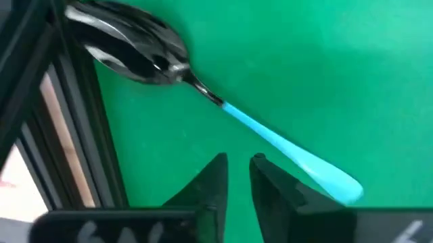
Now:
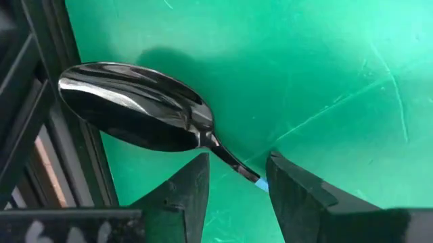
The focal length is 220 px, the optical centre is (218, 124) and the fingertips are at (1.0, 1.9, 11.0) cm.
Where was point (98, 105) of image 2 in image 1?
[93, 35]
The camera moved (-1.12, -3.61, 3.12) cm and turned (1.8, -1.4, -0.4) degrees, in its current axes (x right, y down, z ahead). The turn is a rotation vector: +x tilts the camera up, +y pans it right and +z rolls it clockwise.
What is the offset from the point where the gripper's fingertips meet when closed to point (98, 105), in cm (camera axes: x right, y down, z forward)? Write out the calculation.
Match in image 1: (93, 35)
Lens distortion: small
Corrected for the turn = (93, 35) rotated by (-1.8, 1.4, 0.4) degrees = (102, 43)
Disparity in y = 43 - 105 = -62 px
Pixels from centre = 43 - 124 = -81 px
Depth = (focal length * move down - pixels from centre * move ahead) / disparity = (220 * (-3.61) - (-81) * 3.12) / (-62) = (-794.2 - (-252.72)) / (-62) = -541.48 / (-62) = 8.7 cm
Right of the camera = (x - centre x) * depth / focal length = (98 - 218) * 8.7 / 220 = -4.7 cm
Down from the camera = (y - centre y) * depth / focal length = (105 - 124) * 8.7 / 220 = -0.8 cm
Offset = (right, down, depth) - fingertips = (-4.7, -0.8, 8.7) - (1.0, 1.9, 11.0) = (-5.7, -2.7, -2.3) cm
Is that point where the fingertips would close? no
